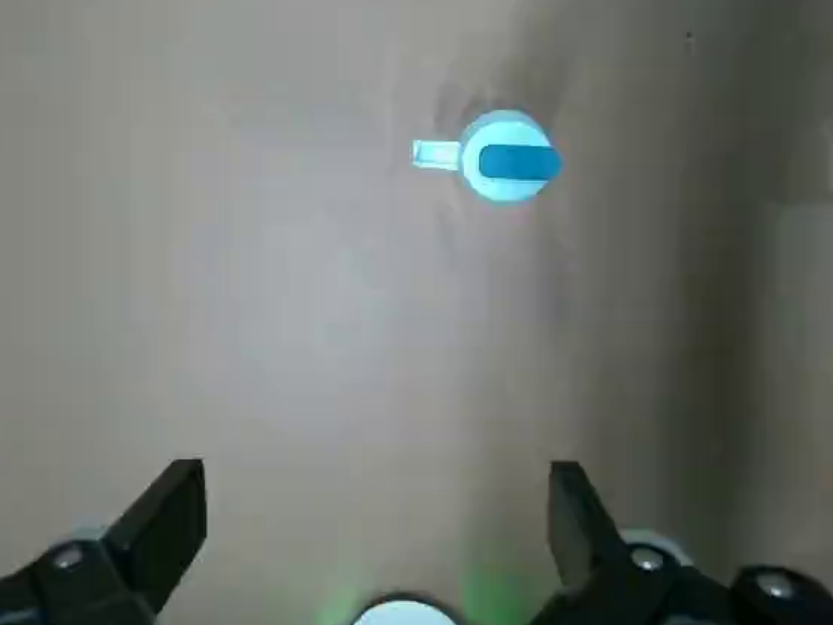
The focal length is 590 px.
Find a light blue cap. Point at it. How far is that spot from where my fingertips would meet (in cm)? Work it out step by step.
Where the fingertips would meet: at (381, 470), depth ≈ 15.6 cm
Light blue cap: at (505, 155), depth ≈ 38.6 cm
Forward = object depth - fingertip depth = 38.6 - 15.6 = 23.0 cm
Right of the fingertips ≈ 7.0 cm
Down from the fingertips ≈ -13.3 cm
Straight-line distance = √(forward² + right² + down²) = √(23.0² + 7.0² + (-13.3)²) = 27.5 cm
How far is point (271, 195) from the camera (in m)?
0.600
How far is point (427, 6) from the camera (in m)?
0.544
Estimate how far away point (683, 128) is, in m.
0.557
